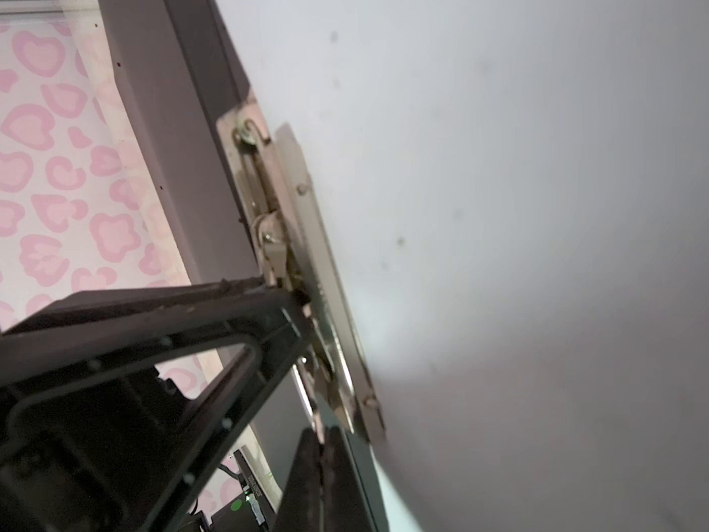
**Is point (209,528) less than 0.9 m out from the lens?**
yes

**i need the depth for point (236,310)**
88 mm

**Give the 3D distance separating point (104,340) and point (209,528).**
477 mm

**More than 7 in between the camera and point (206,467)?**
no

